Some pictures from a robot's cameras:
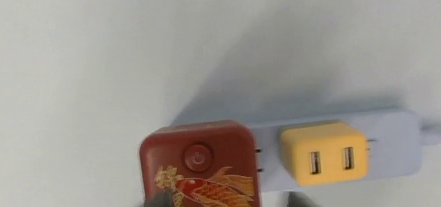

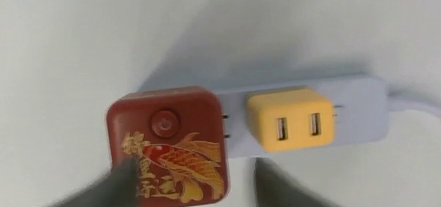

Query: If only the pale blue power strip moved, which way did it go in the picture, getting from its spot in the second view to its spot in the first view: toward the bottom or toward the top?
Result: toward the bottom
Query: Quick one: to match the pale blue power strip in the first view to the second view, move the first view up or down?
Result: up
